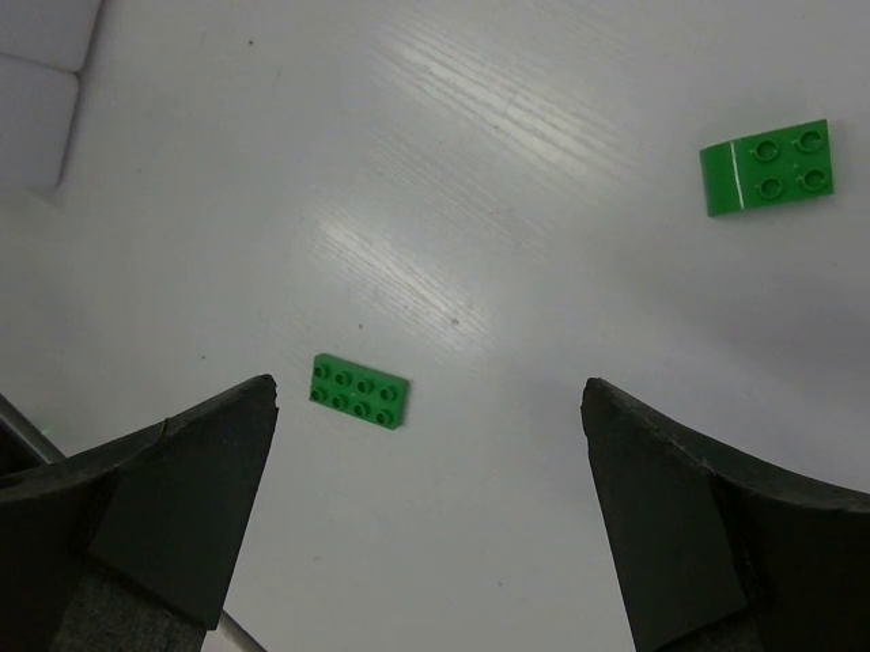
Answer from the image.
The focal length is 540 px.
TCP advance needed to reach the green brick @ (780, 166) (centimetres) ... 11.7
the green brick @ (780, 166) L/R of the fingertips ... right
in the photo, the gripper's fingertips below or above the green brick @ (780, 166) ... below
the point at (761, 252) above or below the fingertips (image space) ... above
